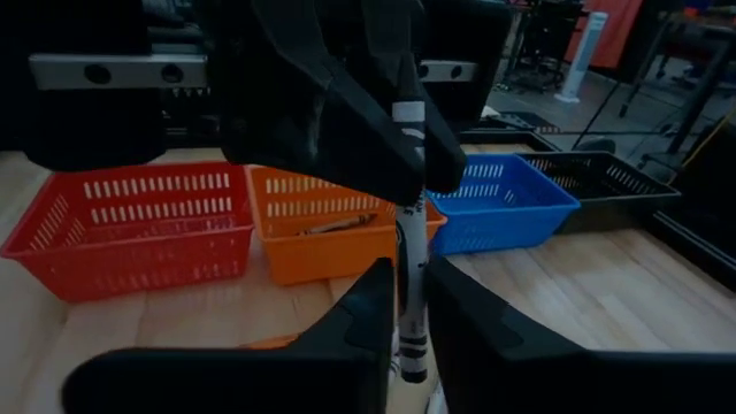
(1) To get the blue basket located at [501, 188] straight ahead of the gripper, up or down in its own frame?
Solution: down
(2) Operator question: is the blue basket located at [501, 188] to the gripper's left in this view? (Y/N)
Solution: N
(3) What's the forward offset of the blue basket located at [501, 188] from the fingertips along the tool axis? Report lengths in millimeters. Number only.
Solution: 341
